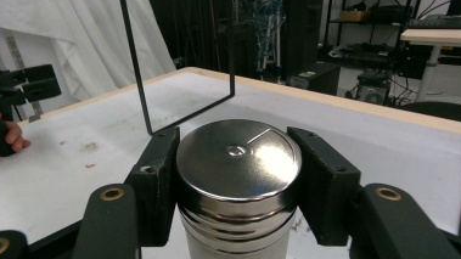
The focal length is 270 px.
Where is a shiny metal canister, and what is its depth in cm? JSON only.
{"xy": [239, 156], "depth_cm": 8.3}
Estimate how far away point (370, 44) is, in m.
2.736
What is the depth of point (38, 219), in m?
0.269
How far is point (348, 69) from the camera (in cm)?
270.6
